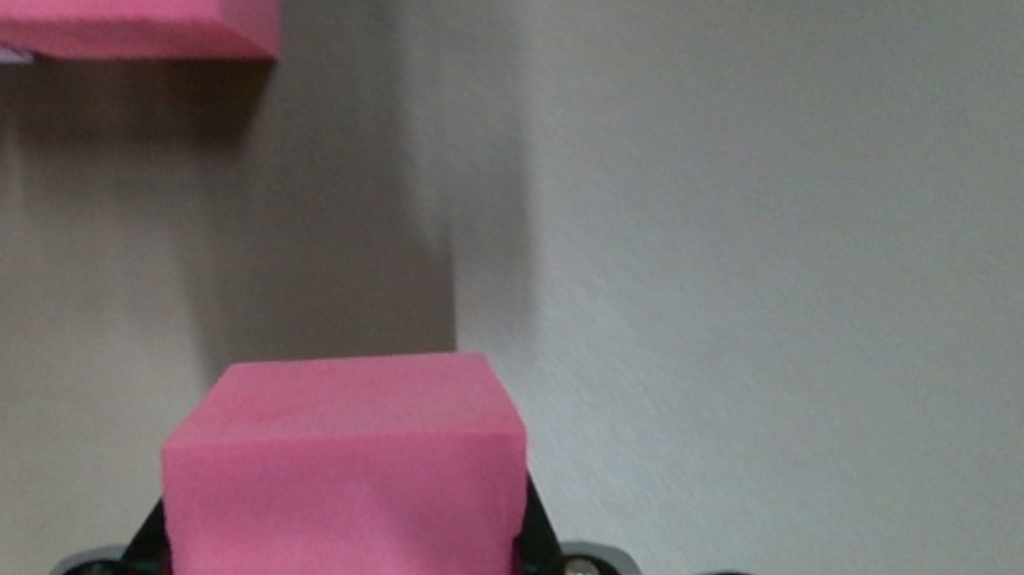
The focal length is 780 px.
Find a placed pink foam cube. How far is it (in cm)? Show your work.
Pixel: (346, 494)
Edge pixels: (168, 534), (520, 518)
Size in the image = sqrt((520 - 168)**2 + (534 - 518)**2) = 352 px
Actual size ~ 5.8 cm
Distance = focal length * actual size / size in the image = 780 * 5.8 / 352 = 12.9 cm
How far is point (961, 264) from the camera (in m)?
0.205
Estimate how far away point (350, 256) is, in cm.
20.7
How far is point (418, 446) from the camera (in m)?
0.122
